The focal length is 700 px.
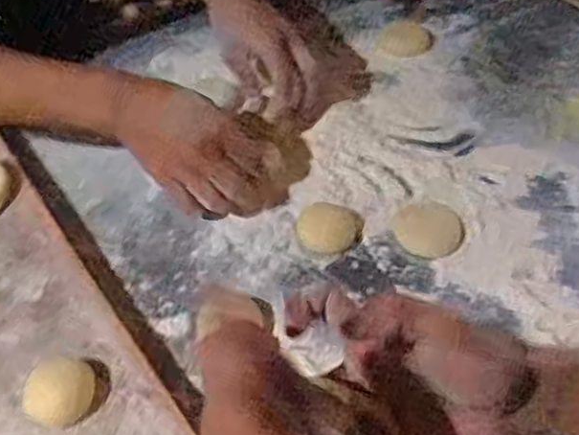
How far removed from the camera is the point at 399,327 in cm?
34.4

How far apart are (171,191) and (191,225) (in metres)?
0.037

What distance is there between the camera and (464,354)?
352mm

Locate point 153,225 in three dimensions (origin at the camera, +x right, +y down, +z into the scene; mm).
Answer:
(-123, 7, 628)

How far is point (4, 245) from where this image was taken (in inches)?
22.42

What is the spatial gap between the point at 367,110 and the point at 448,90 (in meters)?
0.098

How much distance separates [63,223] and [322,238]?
22.9 centimetres

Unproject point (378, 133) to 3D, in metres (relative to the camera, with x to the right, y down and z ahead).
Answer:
(0.090, -0.085, 0.709)

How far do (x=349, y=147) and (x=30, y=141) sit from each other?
0.318 metres

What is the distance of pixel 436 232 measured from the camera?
62.5 cm

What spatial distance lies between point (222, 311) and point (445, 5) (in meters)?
0.534

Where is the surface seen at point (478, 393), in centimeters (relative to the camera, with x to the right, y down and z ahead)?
(9.4, 8.7, 36.0)

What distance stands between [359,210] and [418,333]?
30.3cm

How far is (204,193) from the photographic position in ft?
1.959

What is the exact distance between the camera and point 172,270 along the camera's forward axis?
0.598 meters

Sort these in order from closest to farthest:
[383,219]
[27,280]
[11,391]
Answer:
[11,391], [27,280], [383,219]

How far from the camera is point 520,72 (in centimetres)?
76.0

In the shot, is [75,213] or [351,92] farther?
[351,92]

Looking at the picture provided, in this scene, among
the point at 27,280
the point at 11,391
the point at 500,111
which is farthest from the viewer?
the point at 500,111

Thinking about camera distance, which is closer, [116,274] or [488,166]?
[116,274]

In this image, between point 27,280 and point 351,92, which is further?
point 351,92

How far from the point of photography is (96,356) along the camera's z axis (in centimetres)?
51.7

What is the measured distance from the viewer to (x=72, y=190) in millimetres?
661
